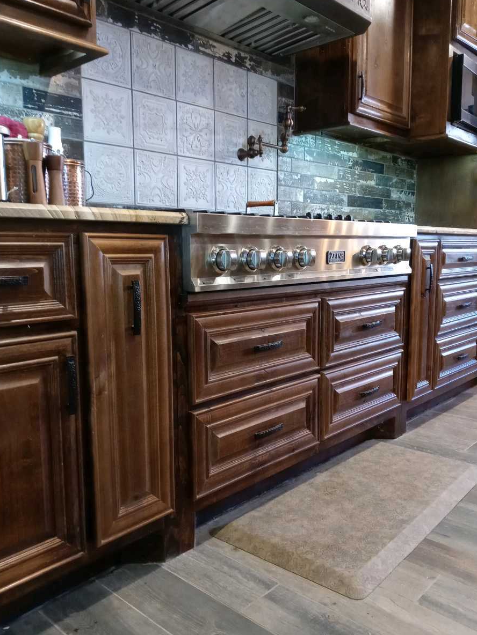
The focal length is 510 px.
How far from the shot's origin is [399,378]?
6.91 ft

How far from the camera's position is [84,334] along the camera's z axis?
41.6 inches

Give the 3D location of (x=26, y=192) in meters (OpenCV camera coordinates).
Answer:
(-0.45, -0.26, 1.09)

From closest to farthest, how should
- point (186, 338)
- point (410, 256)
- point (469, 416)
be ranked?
1. point (186, 338)
2. point (410, 256)
3. point (469, 416)

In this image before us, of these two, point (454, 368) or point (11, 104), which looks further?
point (454, 368)

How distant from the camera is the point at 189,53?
1.90 metres

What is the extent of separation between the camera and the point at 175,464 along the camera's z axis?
126cm

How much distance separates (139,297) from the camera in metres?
1.12

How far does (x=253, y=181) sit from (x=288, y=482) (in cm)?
123

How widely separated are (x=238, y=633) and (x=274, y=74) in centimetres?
208

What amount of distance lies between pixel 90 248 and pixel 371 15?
6.40 ft

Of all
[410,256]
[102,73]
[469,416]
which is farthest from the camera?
[469,416]

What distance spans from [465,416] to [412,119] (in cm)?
152

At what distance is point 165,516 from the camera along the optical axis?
1.27 meters

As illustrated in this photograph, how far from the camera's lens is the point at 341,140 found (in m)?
2.61

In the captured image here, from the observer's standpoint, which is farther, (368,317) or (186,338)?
(368,317)

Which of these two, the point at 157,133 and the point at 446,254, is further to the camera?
the point at 446,254

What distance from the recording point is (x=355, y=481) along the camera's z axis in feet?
5.69

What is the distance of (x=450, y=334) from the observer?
95.4 inches

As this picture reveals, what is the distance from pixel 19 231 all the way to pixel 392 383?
5.13ft

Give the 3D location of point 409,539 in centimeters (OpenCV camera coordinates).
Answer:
(46, 60, 138)

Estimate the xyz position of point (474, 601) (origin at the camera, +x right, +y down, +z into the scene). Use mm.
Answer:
(525, 632, 1137)

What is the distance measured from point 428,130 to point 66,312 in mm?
2273
